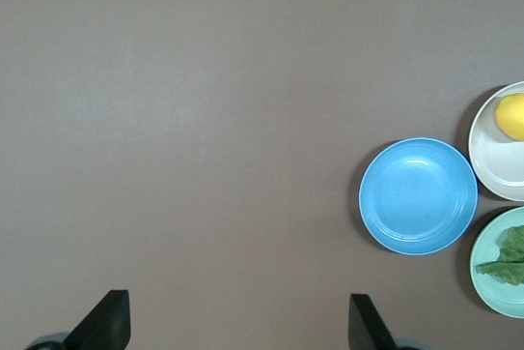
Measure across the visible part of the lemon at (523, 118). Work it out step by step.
Real span ≈ 7.3 cm
Opposite edges: (523, 93), (523, 140)
Apparent span = 140 - 93 = 47 px
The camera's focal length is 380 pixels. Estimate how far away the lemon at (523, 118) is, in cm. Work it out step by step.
Distance = focal length * real span / apparent span = 380 * 7.3 / 47 = 59.0 cm
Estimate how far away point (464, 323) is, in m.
0.666
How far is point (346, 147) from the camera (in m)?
0.636
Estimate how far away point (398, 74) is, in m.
0.623
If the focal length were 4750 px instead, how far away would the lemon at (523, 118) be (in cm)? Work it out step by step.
Distance = focal length * real span / apparent span = 4750 * 7.3 / 47 = 737.8 cm
